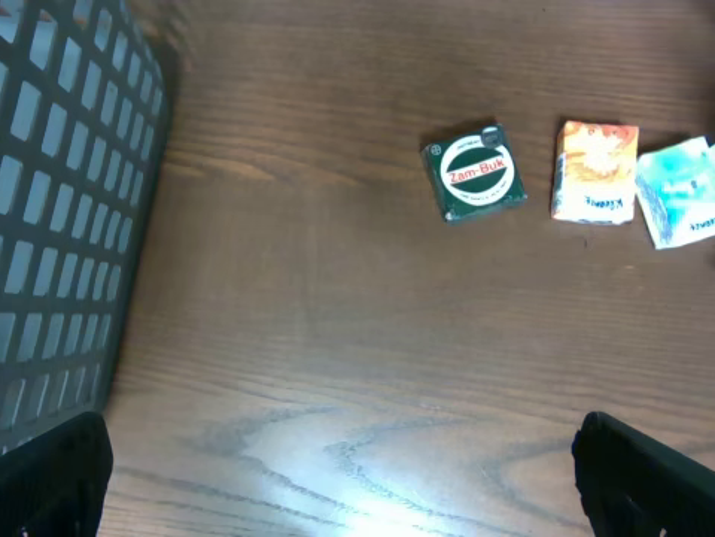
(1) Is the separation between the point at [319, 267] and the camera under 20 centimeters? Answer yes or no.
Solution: No
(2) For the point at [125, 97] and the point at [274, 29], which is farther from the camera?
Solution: The point at [274, 29] is deeper.
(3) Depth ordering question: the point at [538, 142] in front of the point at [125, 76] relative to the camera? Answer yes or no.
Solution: No
